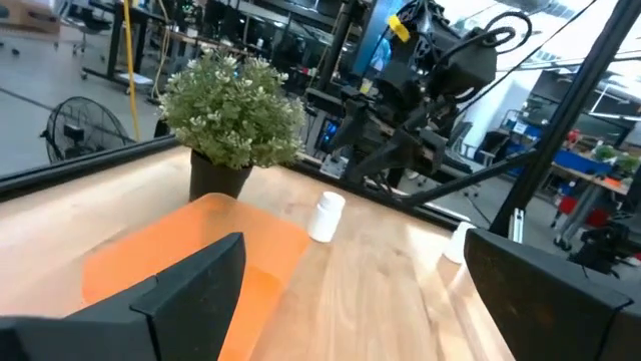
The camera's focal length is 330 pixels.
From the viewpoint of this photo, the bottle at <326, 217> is 48.9 centimeters away.
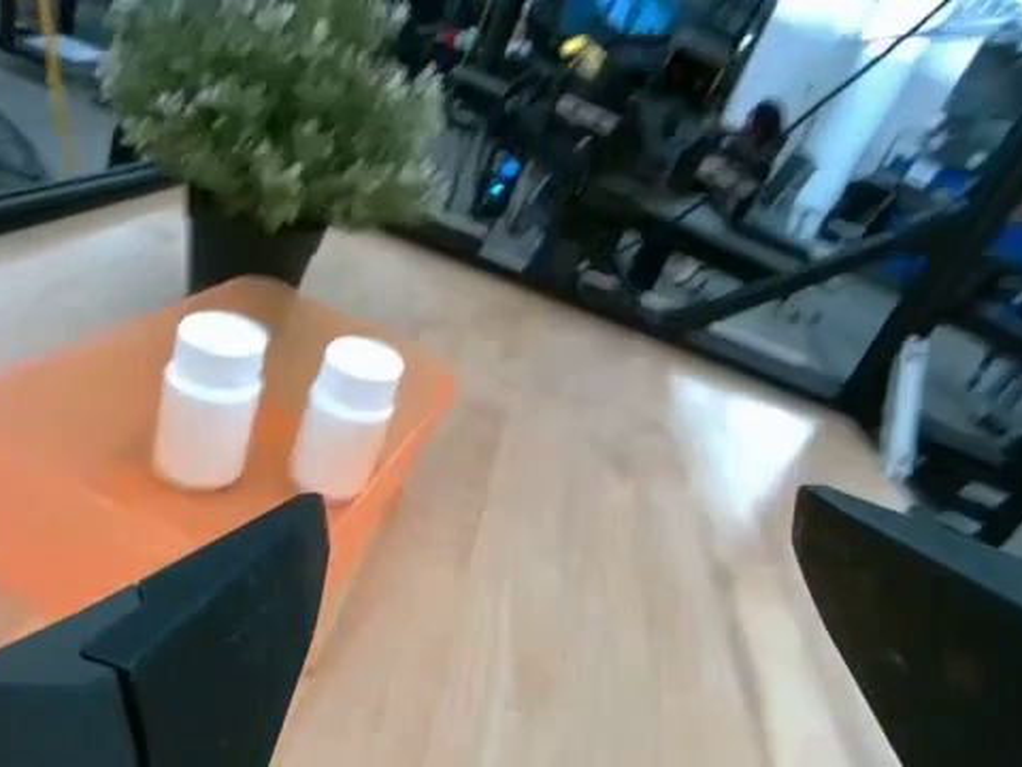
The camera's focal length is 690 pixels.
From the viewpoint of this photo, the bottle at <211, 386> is 28.9 centimeters away.
